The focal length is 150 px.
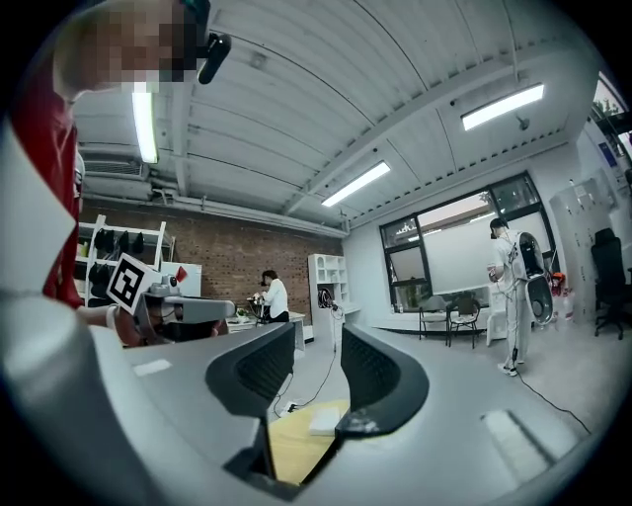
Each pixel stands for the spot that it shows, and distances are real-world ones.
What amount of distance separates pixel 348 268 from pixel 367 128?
3243 millimetres

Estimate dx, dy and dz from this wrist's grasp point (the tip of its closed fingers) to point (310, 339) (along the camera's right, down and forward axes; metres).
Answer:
(-0.156, 1.868, 2.798)

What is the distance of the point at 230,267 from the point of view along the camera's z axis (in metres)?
2.354

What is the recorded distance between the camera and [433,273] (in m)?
2.557

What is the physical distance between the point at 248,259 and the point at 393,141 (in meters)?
2.953

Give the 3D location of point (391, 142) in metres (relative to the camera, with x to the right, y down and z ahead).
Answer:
(0.960, -1.405, 1.577)

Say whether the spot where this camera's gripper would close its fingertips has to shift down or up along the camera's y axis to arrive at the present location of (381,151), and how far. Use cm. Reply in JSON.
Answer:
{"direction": "up", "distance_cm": 141.4}

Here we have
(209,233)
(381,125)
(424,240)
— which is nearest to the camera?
(381,125)

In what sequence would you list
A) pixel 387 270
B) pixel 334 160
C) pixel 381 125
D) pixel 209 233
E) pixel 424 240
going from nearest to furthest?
pixel 381 125, pixel 334 160, pixel 209 233, pixel 424 240, pixel 387 270

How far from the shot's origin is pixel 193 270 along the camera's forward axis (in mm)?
1501

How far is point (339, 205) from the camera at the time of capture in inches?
124.10

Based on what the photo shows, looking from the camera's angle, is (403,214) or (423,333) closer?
(423,333)

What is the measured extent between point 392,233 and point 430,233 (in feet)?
2.947

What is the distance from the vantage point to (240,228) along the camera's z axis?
8.569 feet

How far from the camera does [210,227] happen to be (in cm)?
226.5

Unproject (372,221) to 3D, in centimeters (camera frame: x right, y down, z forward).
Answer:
(139.8, -72.3, 363.5)

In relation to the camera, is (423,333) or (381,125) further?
(423,333)

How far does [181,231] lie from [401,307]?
4541mm

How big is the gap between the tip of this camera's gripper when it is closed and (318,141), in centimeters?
203.4

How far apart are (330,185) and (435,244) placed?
2.413 meters

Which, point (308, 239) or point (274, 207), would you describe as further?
point (308, 239)

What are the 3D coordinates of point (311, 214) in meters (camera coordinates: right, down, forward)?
(-0.159, -0.849, 3.516)

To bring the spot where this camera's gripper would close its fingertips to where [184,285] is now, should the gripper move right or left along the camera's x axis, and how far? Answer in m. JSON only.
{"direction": "left", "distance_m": 1.602}

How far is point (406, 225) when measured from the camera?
10.196 ft

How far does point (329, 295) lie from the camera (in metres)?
2.922

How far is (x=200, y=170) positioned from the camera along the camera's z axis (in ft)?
5.548

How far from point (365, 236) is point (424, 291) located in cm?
189.8
